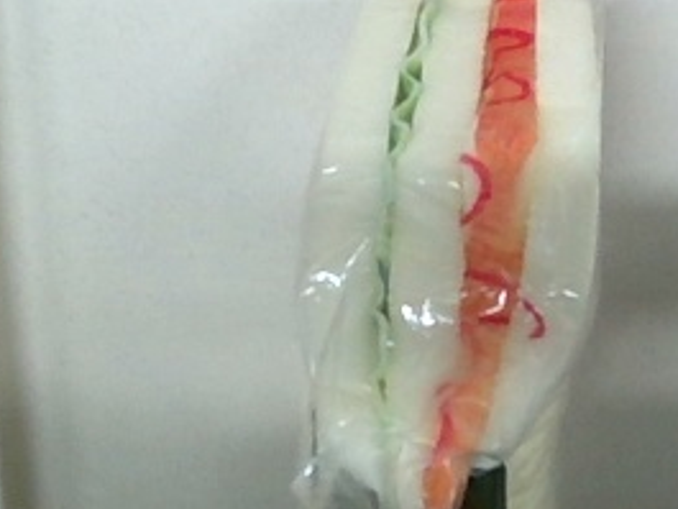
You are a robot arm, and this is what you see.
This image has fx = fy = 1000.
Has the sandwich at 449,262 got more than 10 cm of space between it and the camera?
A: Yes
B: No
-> A: Yes
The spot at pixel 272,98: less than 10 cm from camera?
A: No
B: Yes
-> A: No
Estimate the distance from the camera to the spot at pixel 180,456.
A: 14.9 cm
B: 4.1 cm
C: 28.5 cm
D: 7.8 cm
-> C: 28.5 cm
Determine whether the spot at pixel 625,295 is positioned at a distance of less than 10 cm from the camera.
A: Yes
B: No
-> B: No
